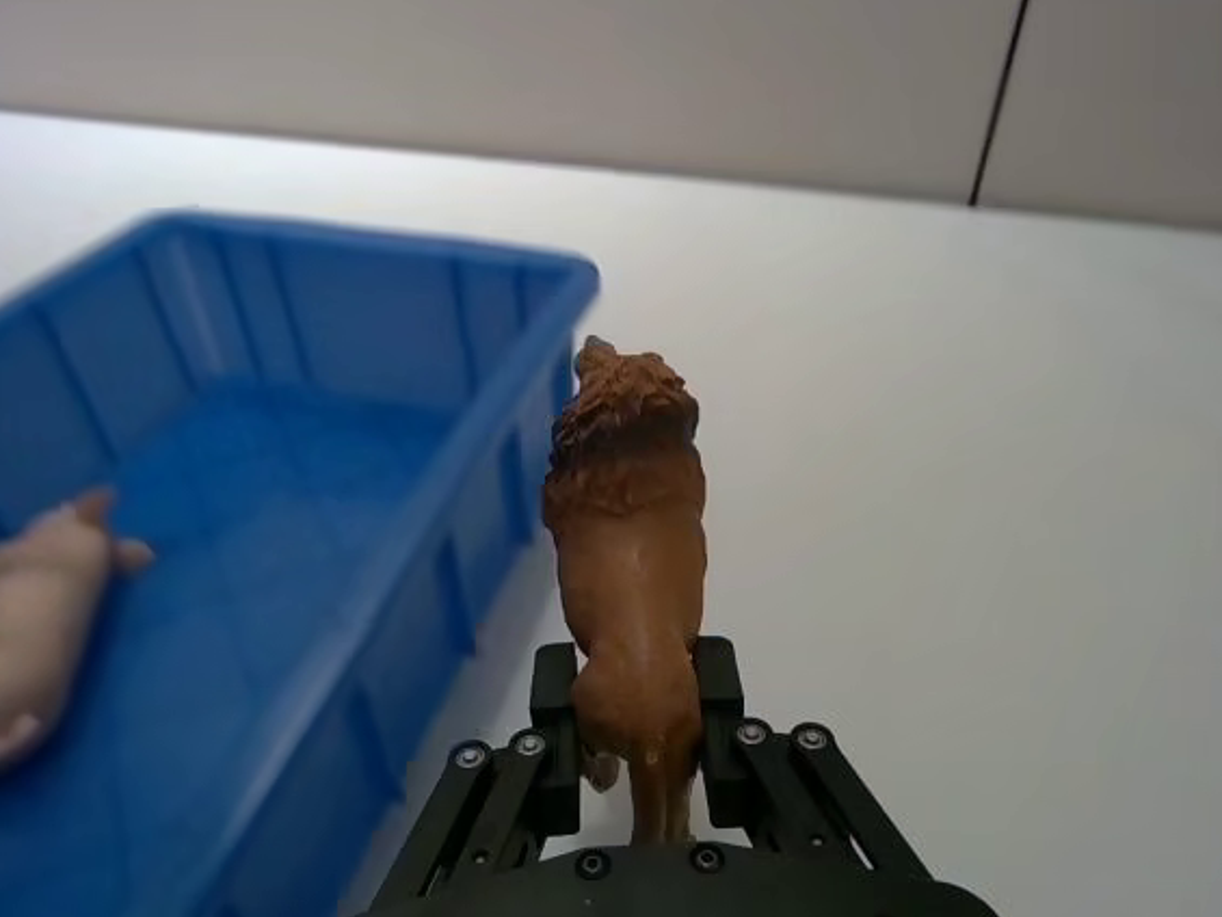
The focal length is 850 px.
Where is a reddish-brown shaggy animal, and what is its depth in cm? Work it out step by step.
Pixel: (626, 481)
Edges: (561, 593), (701, 589)
Size in pixels = sqrt((701 - 561)**2 + (593 - 589)**2) = 140 px
Physical size ~ 2.7 cm
Depth = focal length * physical size / size in pixels = 850 * 2.7 / 140 = 16.4 cm
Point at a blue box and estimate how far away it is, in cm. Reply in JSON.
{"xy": [314, 407], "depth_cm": 33.8}
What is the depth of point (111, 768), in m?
0.217
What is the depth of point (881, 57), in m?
0.465
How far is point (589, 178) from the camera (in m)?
0.531
